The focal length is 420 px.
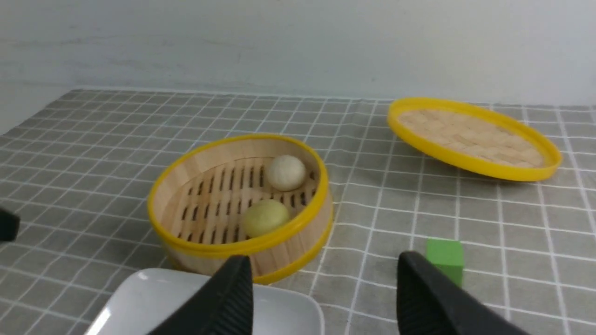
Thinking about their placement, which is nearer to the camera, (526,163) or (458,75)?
(526,163)

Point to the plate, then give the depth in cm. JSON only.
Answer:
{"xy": [139, 298], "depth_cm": 45.5}

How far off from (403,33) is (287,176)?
0.334 meters

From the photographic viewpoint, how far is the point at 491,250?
46.1 centimetres

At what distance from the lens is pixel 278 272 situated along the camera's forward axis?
1.512 ft

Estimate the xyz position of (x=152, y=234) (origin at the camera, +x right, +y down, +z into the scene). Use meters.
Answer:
(-0.203, 0.078, 0.557)

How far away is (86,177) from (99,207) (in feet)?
0.335

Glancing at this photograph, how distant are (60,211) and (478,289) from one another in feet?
1.891

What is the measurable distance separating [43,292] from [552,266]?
56.9 cm

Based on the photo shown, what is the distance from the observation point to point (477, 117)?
0.649 m

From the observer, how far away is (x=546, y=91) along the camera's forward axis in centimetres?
67.0

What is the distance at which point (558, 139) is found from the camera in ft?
1.975

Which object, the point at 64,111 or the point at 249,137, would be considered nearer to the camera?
the point at 249,137

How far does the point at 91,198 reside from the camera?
64.2cm

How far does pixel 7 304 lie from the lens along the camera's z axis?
49.5 cm

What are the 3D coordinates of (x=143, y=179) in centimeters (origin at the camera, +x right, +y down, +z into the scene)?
(-25.6, 0.7, 66.4)

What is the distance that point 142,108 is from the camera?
88.0 cm

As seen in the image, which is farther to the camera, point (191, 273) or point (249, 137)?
point (249, 137)
